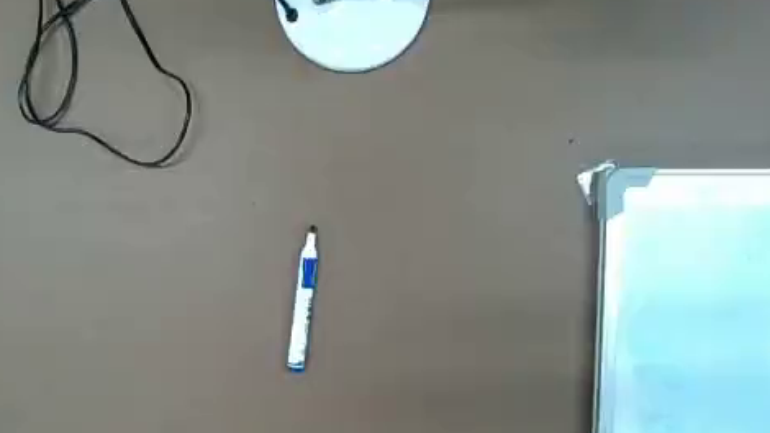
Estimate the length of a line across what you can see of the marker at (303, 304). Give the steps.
True size ≈ 13.6 cm
Endpoints: (295, 371), (313, 226)
Size in the image = √((313 − 295)² + (371 − 226)²) = 146 px
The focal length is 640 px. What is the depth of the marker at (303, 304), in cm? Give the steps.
Distance from the camera = focal length × true size / size in the image = 640 × 13.6 / 146 = 59.6 cm
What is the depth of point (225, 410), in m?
0.61
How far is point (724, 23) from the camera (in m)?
0.57
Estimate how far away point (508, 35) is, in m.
0.58
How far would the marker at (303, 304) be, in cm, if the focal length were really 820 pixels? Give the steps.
Distance from the camera = focal length × true size / size in the image = 820 × 13.6 / 146 = 76.4 cm
